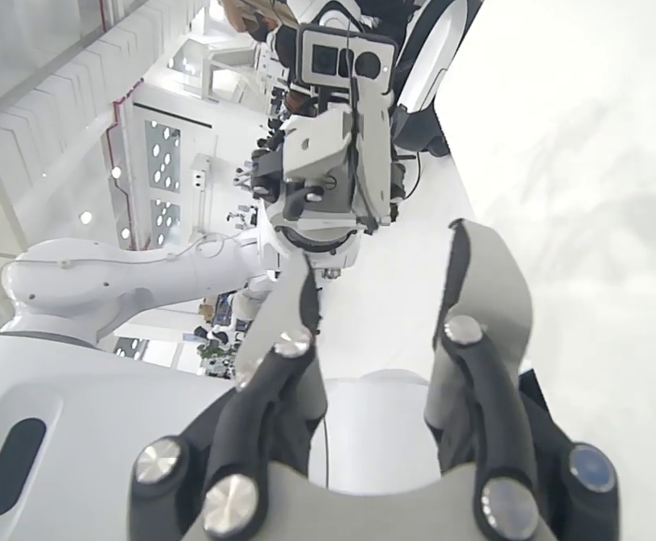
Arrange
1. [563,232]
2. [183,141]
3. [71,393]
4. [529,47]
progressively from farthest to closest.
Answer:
[183,141], [71,393], [529,47], [563,232]

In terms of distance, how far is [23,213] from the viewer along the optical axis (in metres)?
4.18

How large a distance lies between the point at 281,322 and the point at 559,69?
34.5 cm

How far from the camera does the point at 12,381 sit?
0.37 metres

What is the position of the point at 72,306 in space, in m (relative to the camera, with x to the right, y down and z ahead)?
(-0.312, 0.043, 0.505)

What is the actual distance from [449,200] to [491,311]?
1.91 m

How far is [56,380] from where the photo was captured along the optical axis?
1.264 ft

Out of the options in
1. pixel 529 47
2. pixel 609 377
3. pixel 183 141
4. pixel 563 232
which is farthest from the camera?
pixel 183 141

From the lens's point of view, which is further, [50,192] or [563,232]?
[50,192]

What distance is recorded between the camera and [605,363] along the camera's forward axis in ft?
0.68

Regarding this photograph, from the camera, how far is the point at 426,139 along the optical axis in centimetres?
169.9

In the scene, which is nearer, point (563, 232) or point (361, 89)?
point (361, 89)

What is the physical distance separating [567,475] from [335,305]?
3736 mm

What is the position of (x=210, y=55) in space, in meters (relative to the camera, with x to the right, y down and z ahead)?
(-1.573, -3.026, 5.276)

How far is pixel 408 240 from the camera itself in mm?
2292

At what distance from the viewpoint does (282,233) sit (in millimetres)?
284

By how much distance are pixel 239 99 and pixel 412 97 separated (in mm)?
4494

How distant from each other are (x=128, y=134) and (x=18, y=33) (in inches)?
68.76

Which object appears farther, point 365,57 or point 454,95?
point 454,95

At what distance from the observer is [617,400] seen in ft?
0.64

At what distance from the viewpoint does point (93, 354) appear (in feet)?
1.41

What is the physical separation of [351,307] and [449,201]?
5.229 ft

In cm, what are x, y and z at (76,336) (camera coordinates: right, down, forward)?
(-30.3, 7.9, 49.9)
